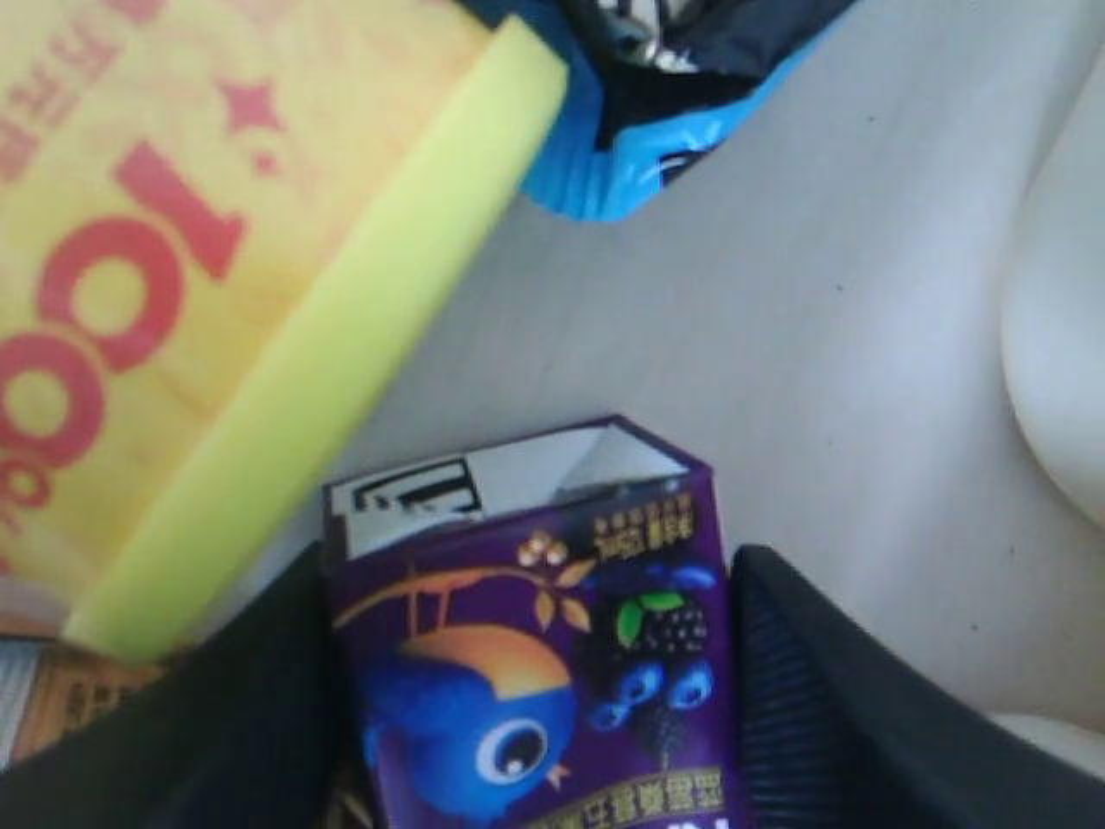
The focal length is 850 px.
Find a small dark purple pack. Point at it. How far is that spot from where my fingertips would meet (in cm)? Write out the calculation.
Where the fingertips would meet: at (546, 603), depth: about 12.0 cm
Small dark purple pack: at (527, 588), depth: about 9.0 cm
Forward = object depth - fingertip depth = 9.0 - 12.0 = -3.0 cm
Right of the fingertips: about -0.2 cm
Down from the fingertips: about -1.0 cm
Straight-line distance = sqrt(forward^2 + right^2 + down^2) = sqrt((-3.0)^2 + (-0.2)^2 + (-1.0)^2) = 3.2 cm
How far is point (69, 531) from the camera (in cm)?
6.1
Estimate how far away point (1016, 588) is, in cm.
15.7
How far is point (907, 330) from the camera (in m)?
0.144
